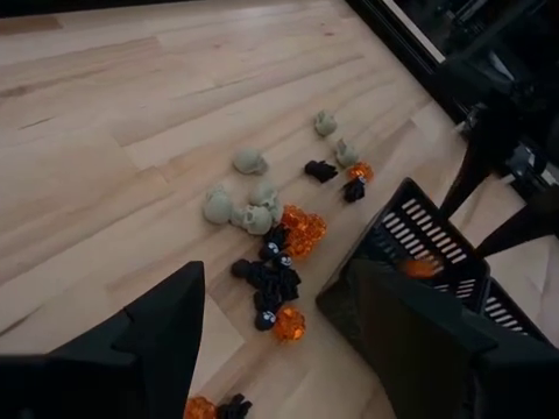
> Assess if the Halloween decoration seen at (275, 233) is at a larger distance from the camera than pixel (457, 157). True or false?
False.
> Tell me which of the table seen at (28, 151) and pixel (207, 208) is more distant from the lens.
Pixel (207, 208).
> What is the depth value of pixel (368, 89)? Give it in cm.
52.3 cm.
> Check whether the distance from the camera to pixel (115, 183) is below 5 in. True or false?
False.
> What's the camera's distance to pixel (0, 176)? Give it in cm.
21.2 cm.
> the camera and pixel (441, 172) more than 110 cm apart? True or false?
False.
